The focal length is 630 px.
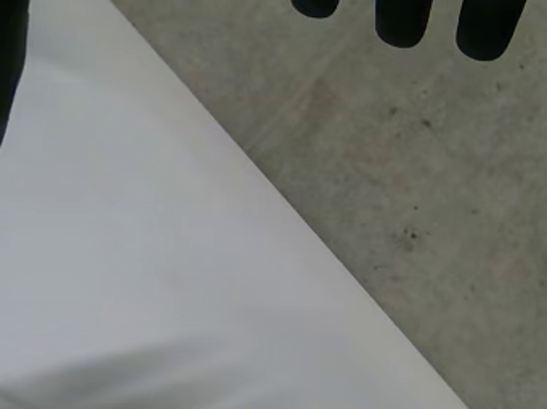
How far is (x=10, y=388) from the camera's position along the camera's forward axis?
0.219 metres

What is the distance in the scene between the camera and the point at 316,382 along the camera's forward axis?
0.401 m

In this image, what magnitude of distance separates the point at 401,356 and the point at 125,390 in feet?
1.248

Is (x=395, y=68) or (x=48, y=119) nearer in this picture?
(x=48, y=119)

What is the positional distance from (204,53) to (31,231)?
522mm

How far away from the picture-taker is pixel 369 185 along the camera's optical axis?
68.9 cm

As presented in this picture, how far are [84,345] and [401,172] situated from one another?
0.473m

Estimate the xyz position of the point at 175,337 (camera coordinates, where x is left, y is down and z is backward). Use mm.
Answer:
(50, 68, -320)

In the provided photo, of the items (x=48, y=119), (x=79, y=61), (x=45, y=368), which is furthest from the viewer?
(x=79, y=61)

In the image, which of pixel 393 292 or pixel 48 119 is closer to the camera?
pixel 48 119

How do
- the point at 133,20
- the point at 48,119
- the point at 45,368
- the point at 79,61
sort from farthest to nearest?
the point at 133,20, the point at 79,61, the point at 48,119, the point at 45,368

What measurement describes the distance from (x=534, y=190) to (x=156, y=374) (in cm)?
46.4

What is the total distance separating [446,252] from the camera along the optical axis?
649 millimetres

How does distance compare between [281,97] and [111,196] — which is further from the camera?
[281,97]

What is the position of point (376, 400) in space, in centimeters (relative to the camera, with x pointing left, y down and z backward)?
(-7.5, 14.4, -45.1)

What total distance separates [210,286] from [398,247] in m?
0.325

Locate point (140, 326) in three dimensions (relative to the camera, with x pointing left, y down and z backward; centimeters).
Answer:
(6.5, 6.0, -30.6)

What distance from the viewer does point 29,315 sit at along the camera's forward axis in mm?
256

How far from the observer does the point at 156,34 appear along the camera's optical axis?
0.818 m

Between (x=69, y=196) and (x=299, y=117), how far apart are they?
0.411m

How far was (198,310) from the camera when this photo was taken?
360 millimetres

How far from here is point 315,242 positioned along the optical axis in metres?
0.674

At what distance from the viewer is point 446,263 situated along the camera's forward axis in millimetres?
648
